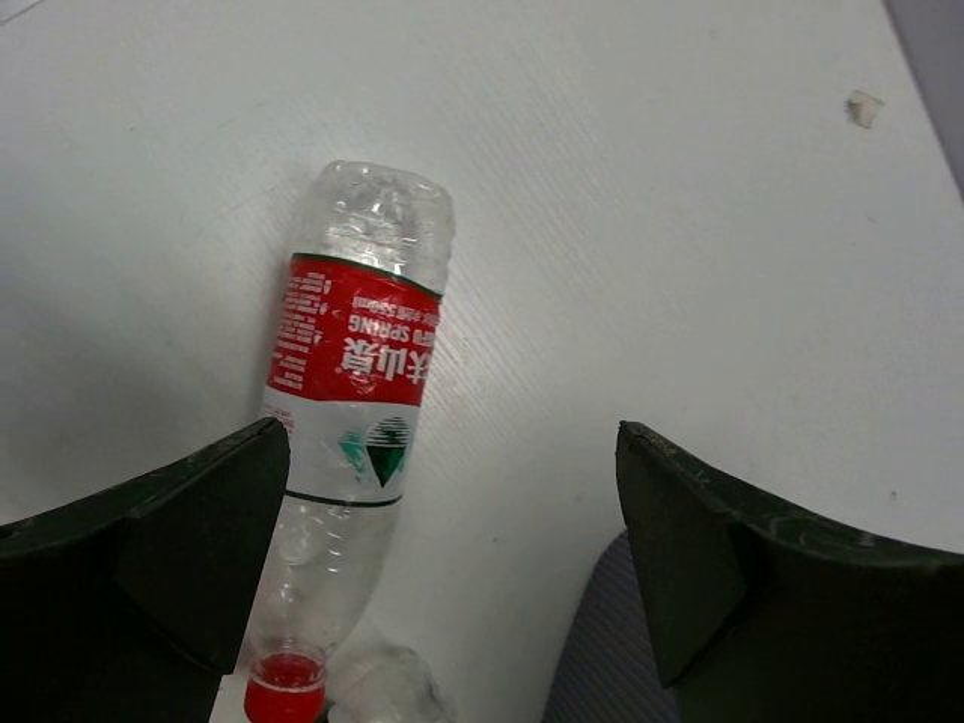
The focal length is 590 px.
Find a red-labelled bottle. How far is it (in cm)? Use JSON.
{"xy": [354, 422], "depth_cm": 21.5}
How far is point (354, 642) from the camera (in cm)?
28.8
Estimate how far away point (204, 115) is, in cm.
24.6
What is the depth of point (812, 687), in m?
0.066
